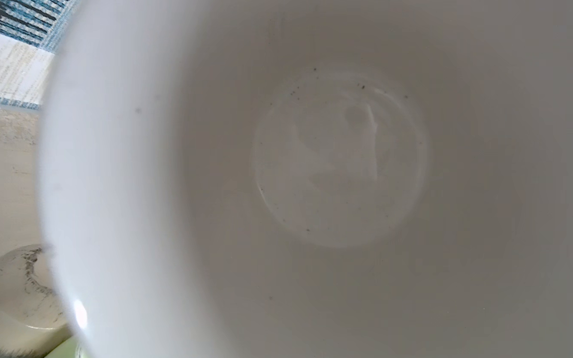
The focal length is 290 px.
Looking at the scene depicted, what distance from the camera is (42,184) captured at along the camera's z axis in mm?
53

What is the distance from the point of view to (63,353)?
235 mm

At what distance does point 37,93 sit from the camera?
578 millimetres

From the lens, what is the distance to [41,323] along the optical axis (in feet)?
0.830

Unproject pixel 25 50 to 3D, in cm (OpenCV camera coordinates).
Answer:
(-45.7, -21.0, 50.5)

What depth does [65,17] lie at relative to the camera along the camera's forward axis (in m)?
0.518

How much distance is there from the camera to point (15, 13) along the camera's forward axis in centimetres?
45.6

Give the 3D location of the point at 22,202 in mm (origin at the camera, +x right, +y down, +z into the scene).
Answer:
(-372, 31, 410)

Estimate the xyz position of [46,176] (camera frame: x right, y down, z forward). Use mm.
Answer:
(-44, 0, 53)

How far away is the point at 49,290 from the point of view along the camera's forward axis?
0.261m

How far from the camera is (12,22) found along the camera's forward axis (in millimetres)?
462

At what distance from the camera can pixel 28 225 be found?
0.392 meters
